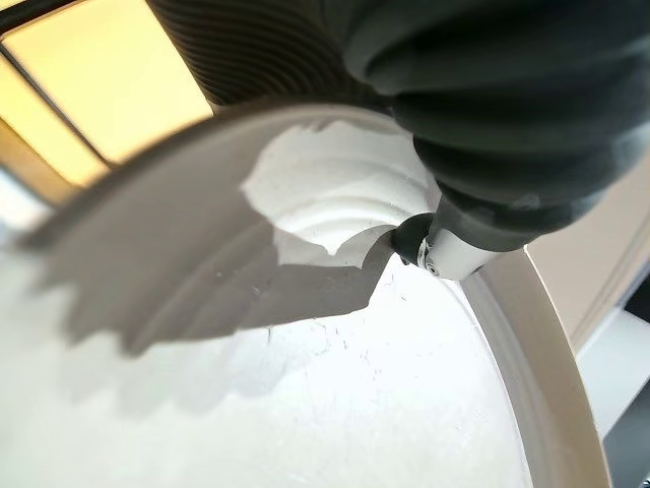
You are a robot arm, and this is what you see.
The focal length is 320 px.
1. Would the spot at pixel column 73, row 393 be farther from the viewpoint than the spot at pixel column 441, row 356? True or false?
false
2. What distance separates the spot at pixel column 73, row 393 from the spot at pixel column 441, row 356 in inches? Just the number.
5
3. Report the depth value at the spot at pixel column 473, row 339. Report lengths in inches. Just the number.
6
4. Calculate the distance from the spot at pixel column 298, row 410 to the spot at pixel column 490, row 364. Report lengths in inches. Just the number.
4
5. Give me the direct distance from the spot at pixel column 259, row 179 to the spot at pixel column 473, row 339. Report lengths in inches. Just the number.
5
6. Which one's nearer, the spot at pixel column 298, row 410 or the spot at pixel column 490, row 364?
spot at pixel column 298, row 410
